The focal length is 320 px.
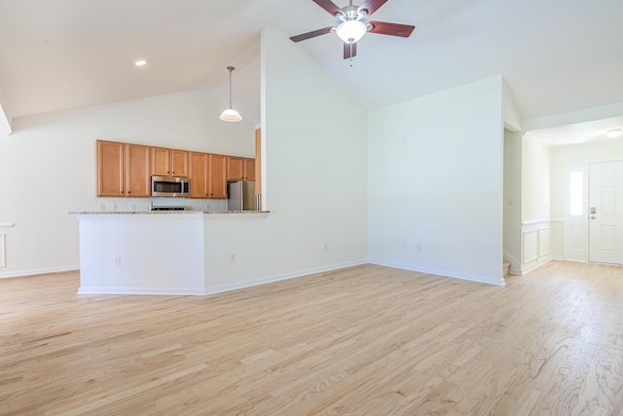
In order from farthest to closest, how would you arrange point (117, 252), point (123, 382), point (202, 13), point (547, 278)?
point (547, 278), point (117, 252), point (202, 13), point (123, 382)

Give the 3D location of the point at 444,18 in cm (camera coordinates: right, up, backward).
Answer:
(159, 226, -378)

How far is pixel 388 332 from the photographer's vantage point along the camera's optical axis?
274 cm

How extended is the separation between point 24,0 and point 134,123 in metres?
3.74

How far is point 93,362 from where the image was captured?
7.28 feet

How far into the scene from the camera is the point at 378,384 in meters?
1.96

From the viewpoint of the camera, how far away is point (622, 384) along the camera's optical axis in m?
1.95

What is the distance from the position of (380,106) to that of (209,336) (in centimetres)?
478

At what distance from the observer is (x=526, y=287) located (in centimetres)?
428

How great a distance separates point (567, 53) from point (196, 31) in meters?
4.39

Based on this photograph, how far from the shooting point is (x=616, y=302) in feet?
11.7

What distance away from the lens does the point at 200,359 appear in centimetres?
227

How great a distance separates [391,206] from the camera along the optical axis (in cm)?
567

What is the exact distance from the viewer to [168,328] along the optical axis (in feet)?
9.30

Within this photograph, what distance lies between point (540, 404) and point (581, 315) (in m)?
2.02

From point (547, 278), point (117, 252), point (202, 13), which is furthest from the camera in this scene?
point (547, 278)

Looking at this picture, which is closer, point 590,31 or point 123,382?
point 123,382

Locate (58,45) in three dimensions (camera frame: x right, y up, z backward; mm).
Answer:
(-2542, 1639, -3176)

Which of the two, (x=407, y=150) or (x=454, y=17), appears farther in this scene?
(x=407, y=150)

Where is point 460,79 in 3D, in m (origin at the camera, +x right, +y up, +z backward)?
(2.16, 1.88, -4.60)

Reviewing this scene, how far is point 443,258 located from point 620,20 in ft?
11.1

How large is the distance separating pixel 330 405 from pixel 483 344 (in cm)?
148

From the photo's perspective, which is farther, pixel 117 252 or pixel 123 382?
pixel 117 252
